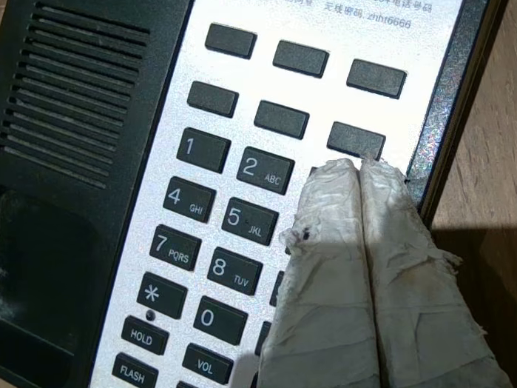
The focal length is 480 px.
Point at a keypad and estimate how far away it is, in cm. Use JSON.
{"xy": [265, 169], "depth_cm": 12.7}
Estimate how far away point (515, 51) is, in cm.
16.1
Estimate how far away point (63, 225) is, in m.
0.15
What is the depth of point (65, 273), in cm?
15.2
